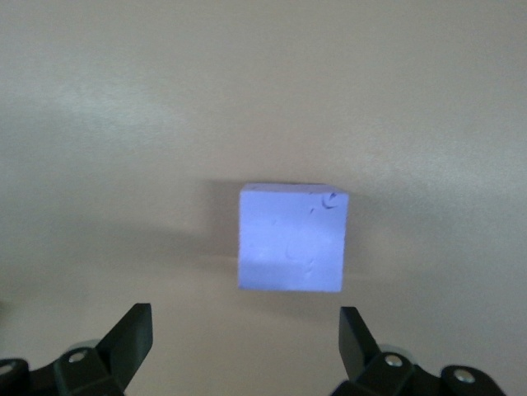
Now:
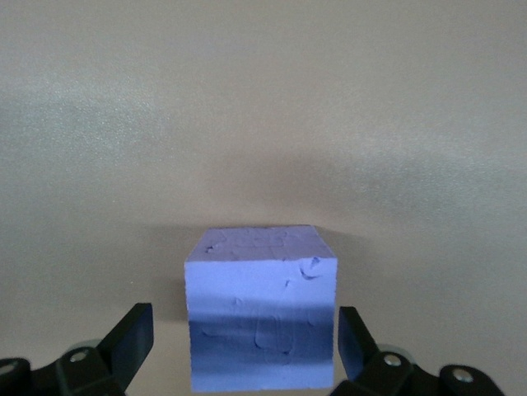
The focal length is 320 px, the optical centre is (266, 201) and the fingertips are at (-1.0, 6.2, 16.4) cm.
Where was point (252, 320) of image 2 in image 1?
[285, 236]
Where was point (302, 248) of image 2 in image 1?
[323, 189]
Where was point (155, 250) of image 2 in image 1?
[208, 199]
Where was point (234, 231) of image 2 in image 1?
[271, 183]
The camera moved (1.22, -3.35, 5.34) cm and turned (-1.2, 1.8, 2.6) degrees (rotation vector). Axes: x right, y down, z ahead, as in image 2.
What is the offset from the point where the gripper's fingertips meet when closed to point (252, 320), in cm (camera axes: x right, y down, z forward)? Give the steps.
Match in image 1: (285, 236)
Lens distortion: small
Corrected for the turn = (285, 236) rotated by (1.2, -1.8, -2.6) degrees = (276, 229)
Shift in y = 229 - 320 = -91 px
Pixels from centre = 229 - 201 = 28 px
Depth = (focal length * move down - pixels from centre * move ahead) / shift = (320 * (-3.35) - 28 * 5.34) / (-91) = (-1072 - 149.52) / (-91) = -1221.52 / (-91) = 13.4 cm
Right of the camera = (x - centre x) * depth / focal length = (252 - 266) * 13.4 / 320 = -0.6 cm
Down from the camera = (y - centre y) * depth / focal length = (320 - 201) * 13.4 / 320 = 5.0 cm
From the fingertips = (right, down, depth) - fingertips = (-0.6, 5.0, 13.4) - (-1.0, 6.2, 16.4) = (0.4, -1.2, -3.0) cm
If I closed now, would that point be between the fingertips? maybe
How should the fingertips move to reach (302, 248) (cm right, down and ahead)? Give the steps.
Match in image 1: (323, 189)
Lens distortion: small
Corrected for the turn = (323, 189) rotated by (1.2, -1.8, -2.6) degrees = (312, 180)
Shift in y = 180 - 248 = -68 px
Pixels from centre = 180 - 201 = -21 px
Depth = (focal length * move down - pixels from centre * move ahead) / shift = (320 * (-3.35) - (-21) * 5.34) / (-68) = (-1072 - (-112.14)) / (-68) = -959.86 / (-68) = 14.1 cm
Right of the camera = (x - centre x) * depth / focal length = (302 - 266) * 14.1 / 320 = 1.6 cm
Down from the camera = (y - centre y) * depth / focal length = (248 - 201) * 14.1 / 320 = 2.1 cm
From the fingertips = (right, down, depth) - fingertips = (1.6, 2.1, 14.1) - (-1.0, 6.2, 16.4) = (2.6, -4.1, -2.3) cm
If I closed now, would that point be between the fingertips? no
